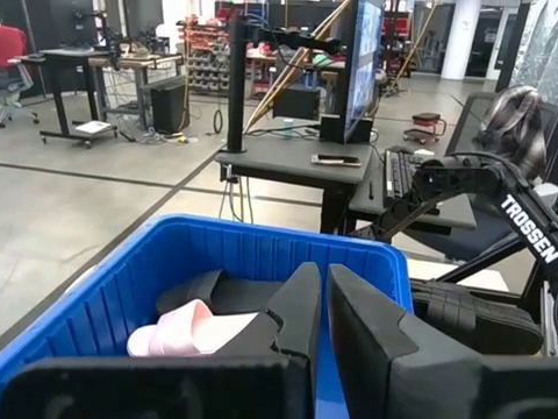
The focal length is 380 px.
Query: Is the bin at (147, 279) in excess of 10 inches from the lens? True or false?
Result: True.
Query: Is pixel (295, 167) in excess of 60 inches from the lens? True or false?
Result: False.
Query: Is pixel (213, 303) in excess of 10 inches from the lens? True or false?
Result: True.
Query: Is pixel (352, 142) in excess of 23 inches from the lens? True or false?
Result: True.
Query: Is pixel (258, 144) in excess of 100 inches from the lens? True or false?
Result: False.
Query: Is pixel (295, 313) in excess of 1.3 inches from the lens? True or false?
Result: True.
